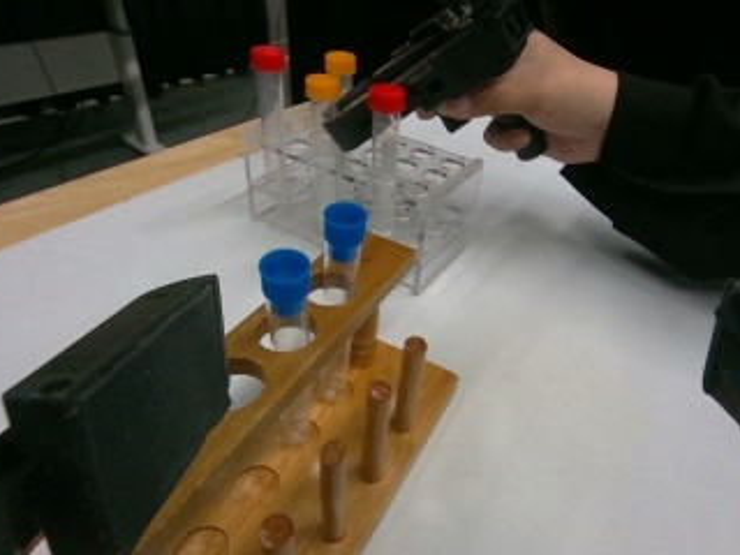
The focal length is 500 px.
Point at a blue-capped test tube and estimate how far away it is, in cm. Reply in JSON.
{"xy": [283, 264], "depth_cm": 16.4}
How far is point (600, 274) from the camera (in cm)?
38.4
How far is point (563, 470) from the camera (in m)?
0.248
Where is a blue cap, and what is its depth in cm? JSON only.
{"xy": [345, 213], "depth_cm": 19.2}
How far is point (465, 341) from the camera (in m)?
0.314
